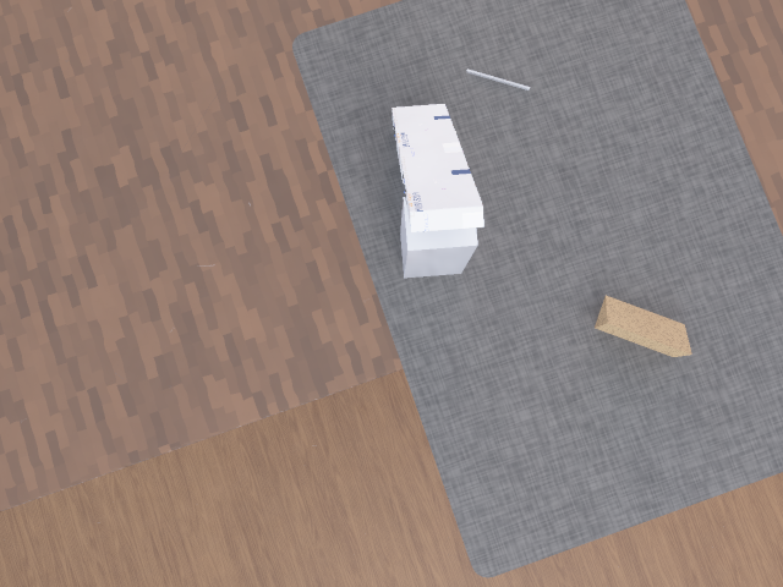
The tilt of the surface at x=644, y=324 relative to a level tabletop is 55°.
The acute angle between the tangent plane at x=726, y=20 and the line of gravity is 90°.
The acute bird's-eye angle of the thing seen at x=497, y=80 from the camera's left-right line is 17°.
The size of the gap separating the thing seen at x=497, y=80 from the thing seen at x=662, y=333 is 20.8 cm.
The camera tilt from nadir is 7°.
